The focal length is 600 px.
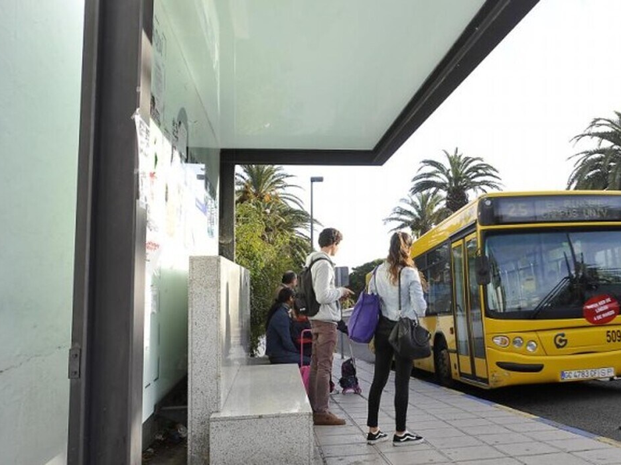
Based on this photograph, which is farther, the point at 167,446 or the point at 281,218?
the point at 281,218

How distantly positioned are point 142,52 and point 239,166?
358 inches

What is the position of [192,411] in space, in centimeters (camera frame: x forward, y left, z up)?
(435, 85, -129)

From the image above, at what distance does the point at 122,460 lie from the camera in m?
2.40

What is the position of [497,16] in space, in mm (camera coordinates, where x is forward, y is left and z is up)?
(5727, -1800, 2087)

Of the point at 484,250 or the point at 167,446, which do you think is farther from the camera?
the point at 484,250

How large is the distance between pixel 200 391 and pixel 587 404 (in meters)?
6.13

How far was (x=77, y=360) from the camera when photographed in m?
2.33

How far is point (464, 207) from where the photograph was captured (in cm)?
995

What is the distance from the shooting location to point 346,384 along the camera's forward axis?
8635mm

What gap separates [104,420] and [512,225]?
24.1 ft

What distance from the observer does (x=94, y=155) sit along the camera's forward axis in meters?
2.46

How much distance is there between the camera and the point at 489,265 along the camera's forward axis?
28.0 ft

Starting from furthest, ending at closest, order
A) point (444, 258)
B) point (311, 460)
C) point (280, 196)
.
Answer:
1. point (280, 196)
2. point (444, 258)
3. point (311, 460)

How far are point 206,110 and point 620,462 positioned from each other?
210 inches

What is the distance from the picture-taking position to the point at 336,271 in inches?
304

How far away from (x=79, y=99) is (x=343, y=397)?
6.09 meters

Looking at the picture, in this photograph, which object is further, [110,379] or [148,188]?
[148,188]

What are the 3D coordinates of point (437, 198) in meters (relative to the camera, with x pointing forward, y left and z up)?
(37.89, -8.07, 2.17)

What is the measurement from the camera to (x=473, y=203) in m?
9.18

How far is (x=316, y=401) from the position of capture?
6.09 m

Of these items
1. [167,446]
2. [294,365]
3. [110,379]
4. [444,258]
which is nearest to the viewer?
[110,379]

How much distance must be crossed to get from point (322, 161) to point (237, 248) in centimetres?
227
